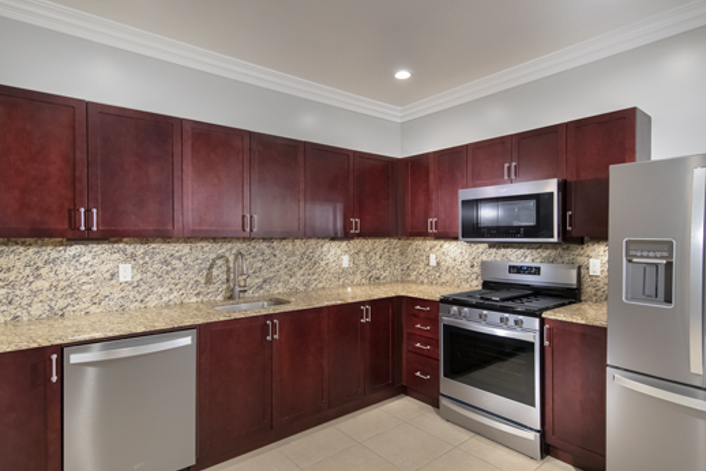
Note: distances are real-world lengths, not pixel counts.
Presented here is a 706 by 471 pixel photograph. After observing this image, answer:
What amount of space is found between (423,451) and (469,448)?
0.33 metres

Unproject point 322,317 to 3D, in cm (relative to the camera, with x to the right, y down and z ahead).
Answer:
(-23, 64, 306)

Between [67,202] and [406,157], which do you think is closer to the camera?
[67,202]

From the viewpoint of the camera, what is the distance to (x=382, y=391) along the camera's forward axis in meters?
3.46

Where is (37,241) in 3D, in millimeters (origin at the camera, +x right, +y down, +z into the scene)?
(-1899, 43, 2518)

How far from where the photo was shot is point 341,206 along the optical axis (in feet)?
12.0

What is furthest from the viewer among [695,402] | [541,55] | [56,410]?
[541,55]

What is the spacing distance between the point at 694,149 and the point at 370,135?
107 inches

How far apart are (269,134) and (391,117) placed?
1.60 metres

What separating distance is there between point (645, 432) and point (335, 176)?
110 inches

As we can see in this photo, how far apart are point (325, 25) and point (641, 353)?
2651 millimetres

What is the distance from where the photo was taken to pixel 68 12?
2580 mm

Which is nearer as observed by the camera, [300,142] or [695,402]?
[695,402]

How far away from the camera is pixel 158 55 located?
2955 millimetres

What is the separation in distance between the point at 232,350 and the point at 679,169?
264cm

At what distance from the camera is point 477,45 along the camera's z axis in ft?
9.56

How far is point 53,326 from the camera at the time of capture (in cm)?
231

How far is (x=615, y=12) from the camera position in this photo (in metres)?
2.48

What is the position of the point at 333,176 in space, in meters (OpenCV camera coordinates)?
(-0.17, -0.52, 3.60)

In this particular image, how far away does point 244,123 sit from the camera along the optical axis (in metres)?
3.38

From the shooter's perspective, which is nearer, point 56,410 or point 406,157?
point 56,410

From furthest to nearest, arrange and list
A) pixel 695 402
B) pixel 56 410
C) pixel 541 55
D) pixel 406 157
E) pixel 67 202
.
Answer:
pixel 406 157, pixel 541 55, pixel 67 202, pixel 56 410, pixel 695 402

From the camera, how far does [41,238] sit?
2473 mm
